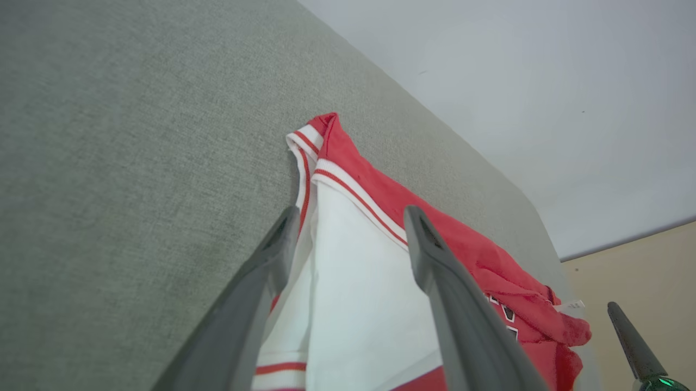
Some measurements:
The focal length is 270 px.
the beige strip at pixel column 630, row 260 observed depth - 95 centimeters
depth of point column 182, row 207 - 13 centimeters
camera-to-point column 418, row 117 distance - 37 centimeters
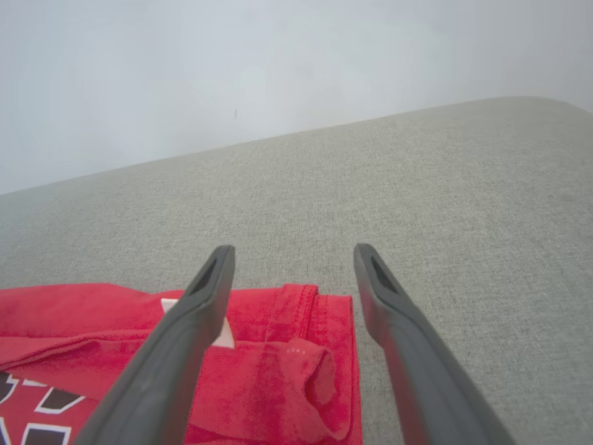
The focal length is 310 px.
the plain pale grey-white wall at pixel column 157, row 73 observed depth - 50 centimeters
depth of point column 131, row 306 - 19 centimeters
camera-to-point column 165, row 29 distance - 46 centimeters
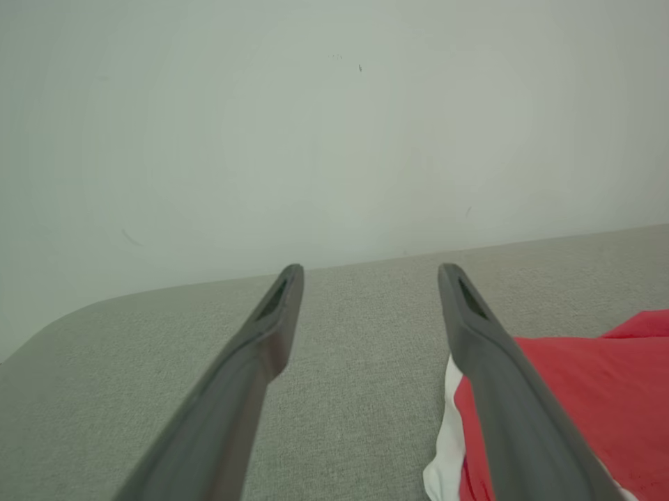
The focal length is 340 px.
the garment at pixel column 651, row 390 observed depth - 19 centimeters
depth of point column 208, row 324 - 36 centimeters
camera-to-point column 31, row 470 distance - 23 centimeters
